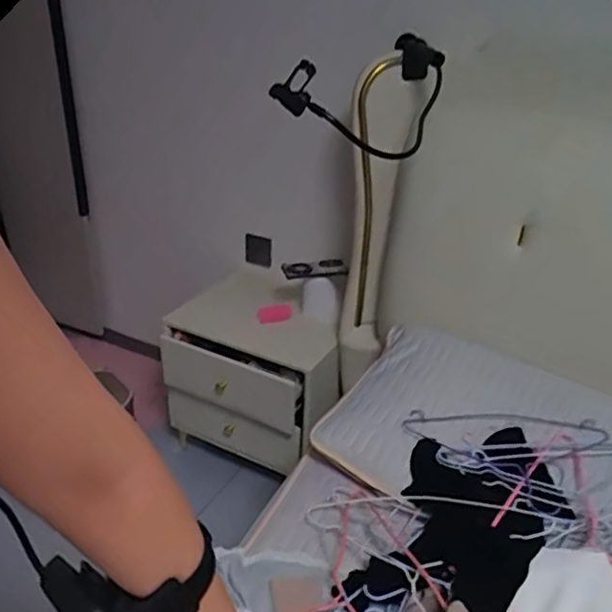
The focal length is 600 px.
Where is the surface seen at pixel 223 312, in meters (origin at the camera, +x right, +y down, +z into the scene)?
(-0.223, 0.017, 1.634)

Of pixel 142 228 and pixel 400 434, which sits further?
pixel 142 228

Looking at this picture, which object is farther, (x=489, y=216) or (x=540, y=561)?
(x=489, y=216)

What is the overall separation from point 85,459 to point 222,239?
1.485 m

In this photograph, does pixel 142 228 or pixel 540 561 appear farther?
pixel 142 228

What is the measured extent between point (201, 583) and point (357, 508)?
640 mm

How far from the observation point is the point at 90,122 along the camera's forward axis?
1698 millimetres

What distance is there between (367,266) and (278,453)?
0.513 meters

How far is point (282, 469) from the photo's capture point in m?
1.555

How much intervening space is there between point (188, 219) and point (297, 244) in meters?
0.296

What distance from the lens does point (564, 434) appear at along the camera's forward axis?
1092mm

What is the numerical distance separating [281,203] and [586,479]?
976 millimetres

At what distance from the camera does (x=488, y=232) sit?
1.146 meters

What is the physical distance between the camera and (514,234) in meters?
1.101

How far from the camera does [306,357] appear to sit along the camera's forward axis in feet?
4.906

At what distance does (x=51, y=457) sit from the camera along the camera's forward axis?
31.0 centimetres

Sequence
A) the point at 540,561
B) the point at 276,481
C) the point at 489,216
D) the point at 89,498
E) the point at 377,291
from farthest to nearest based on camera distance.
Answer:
the point at 276,481 → the point at 377,291 → the point at 489,216 → the point at 540,561 → the point at 89,498

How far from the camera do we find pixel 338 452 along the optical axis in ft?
3.455

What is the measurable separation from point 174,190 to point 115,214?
23.8cm

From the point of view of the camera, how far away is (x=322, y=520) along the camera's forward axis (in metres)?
1.008

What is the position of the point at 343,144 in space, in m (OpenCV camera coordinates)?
(0.082, -0.354, 1.325)

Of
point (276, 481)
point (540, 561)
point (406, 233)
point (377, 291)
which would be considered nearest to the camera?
point (540, 561)

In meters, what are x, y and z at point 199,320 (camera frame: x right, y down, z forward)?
(-0.289, 0.040, 1.645)
